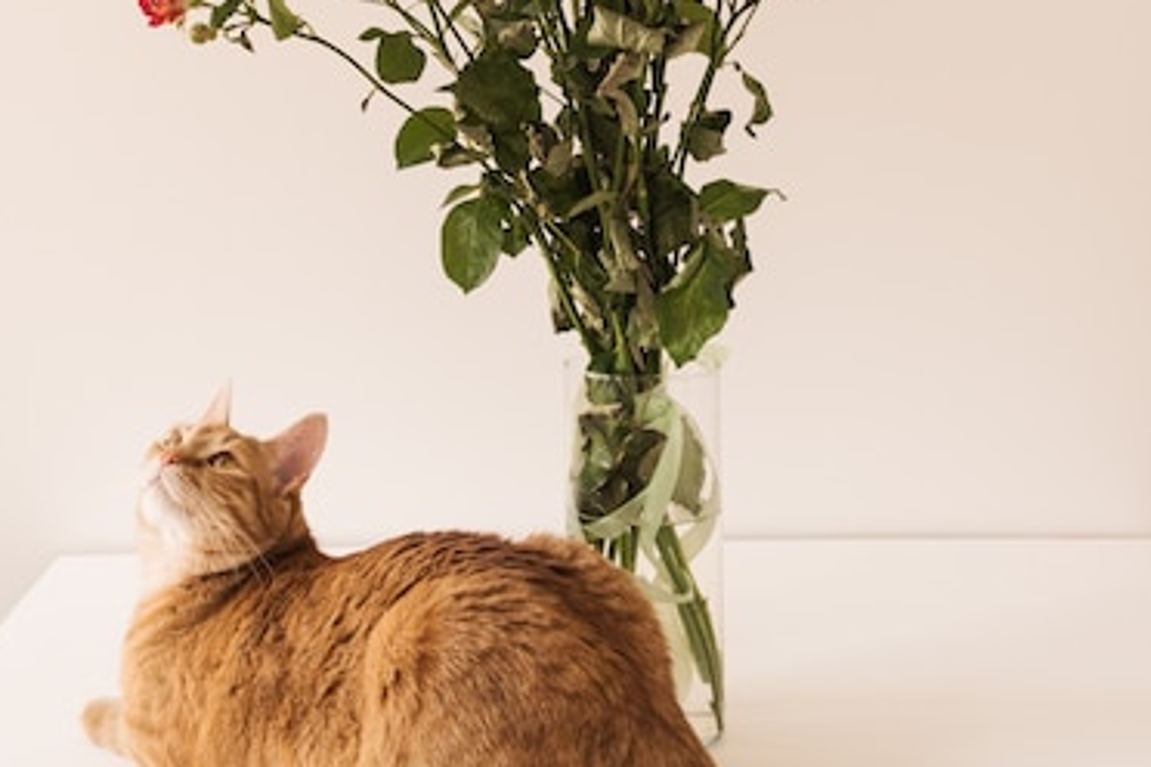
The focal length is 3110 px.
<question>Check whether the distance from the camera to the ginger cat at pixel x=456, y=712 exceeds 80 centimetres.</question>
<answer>yep</answer>
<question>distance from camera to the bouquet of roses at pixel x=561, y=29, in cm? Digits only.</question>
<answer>171.4</answer>
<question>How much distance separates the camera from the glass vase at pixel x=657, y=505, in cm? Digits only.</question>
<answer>173.5</answer>
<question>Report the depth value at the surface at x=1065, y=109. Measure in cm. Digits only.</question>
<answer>208.7</answer>
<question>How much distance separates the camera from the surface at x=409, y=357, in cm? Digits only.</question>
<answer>211.4</answer>
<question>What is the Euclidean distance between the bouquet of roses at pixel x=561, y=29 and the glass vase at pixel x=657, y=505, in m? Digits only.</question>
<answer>0.272</answer>
